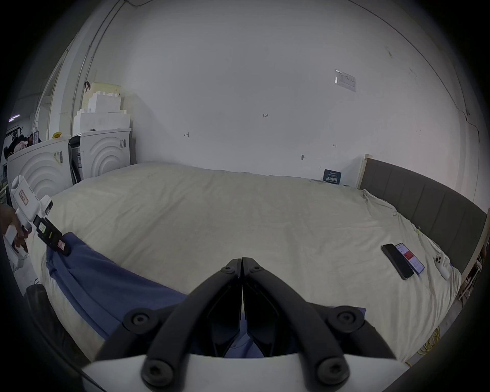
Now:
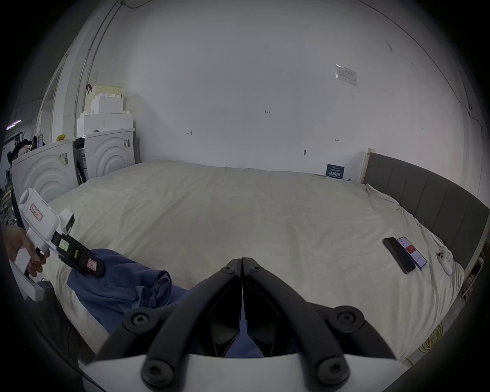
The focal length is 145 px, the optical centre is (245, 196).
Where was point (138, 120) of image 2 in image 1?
[135, 120]
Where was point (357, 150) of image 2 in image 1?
[354, 156]
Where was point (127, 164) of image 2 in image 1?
[122, 165]
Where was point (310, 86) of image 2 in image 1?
[309, 91]
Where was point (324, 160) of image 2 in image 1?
[321, 165]
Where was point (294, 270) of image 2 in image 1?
[294, 279]
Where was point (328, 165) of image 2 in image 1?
[325, 170]
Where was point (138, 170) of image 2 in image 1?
[134, 171]
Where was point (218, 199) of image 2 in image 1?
[215, 204]
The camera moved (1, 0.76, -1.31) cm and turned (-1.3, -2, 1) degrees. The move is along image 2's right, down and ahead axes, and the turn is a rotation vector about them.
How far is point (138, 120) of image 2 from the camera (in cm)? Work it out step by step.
Match in image 1: (135, 120)
Lens distortion: too large to triangulate
Estimated depth ≈ 110.4 cm
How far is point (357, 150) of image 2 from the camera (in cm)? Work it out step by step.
Match in image 1: (354, 156)
Lens distortion: too large to triangulate
Estimated depth ≈ 100.2 cm
